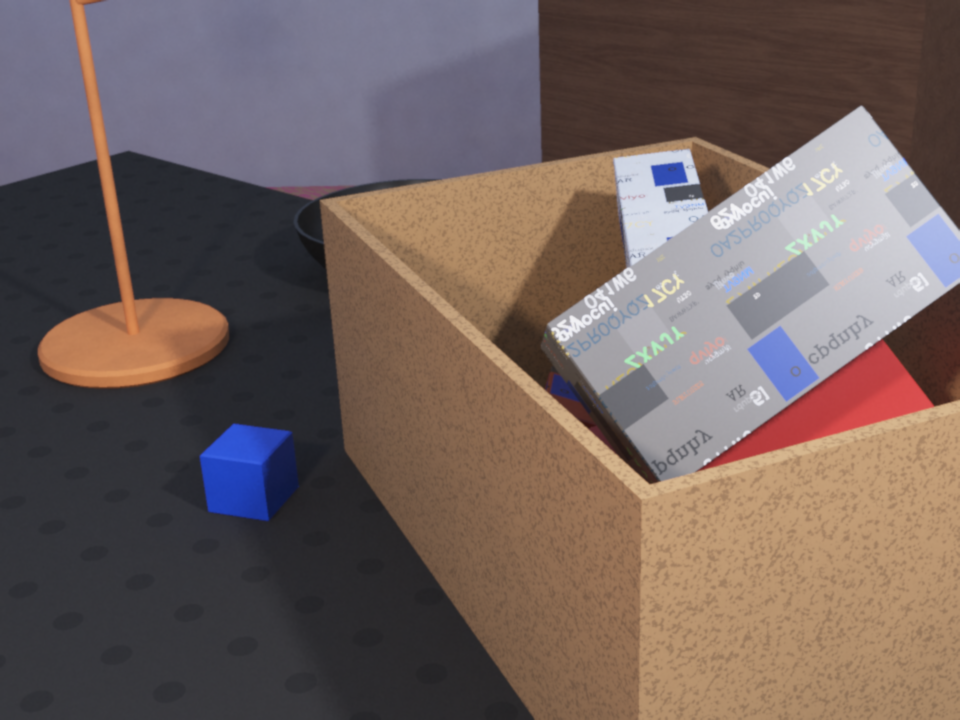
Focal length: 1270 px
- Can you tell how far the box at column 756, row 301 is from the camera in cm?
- 55.0 cm.
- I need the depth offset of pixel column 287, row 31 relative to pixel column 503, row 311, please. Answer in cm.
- 251.0 cm.
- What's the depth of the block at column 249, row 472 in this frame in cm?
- 74.1 cm.
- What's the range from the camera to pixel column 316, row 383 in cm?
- 91.9 cm.
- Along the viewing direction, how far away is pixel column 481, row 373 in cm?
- 55.9 cm.
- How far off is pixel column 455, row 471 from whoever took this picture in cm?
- 62.2 cm.
